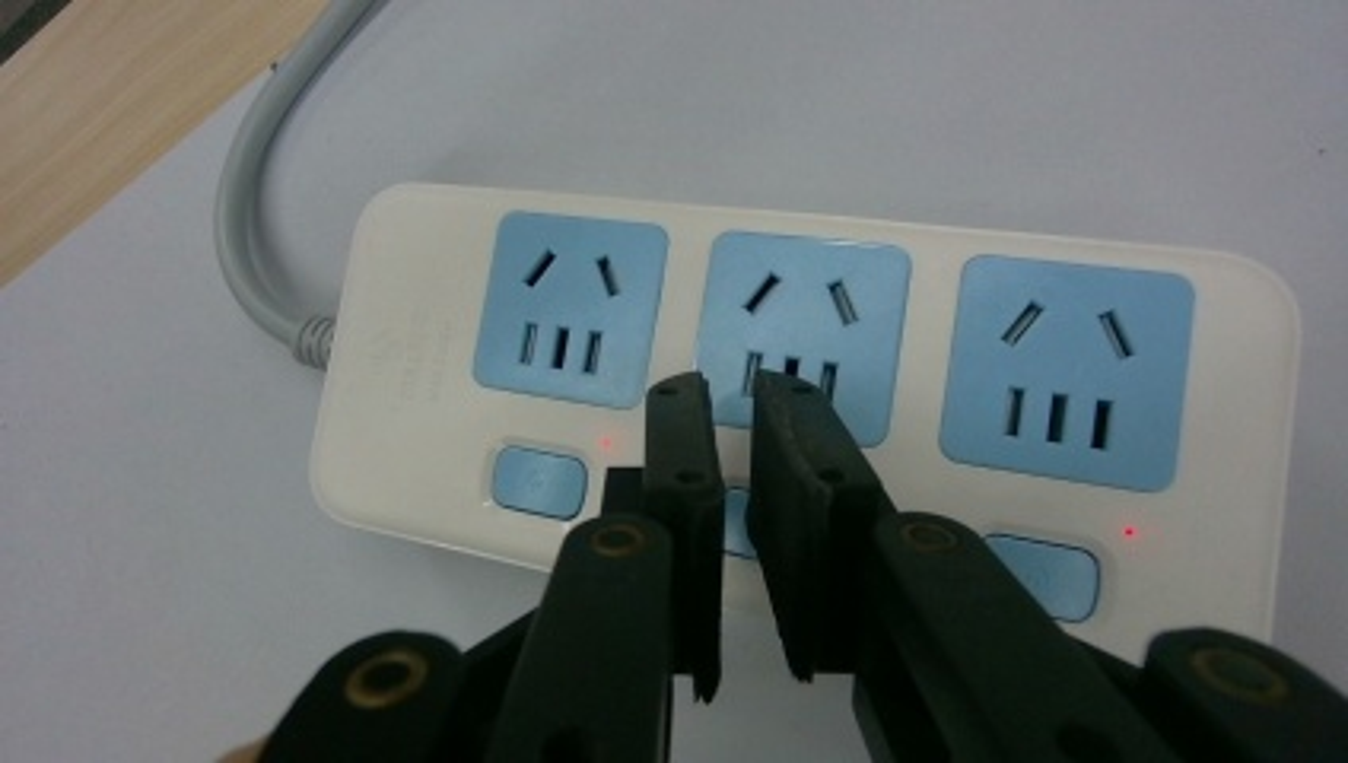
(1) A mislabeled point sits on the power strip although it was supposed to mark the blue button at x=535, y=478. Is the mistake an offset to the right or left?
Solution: right
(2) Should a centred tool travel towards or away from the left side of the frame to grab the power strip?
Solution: away from
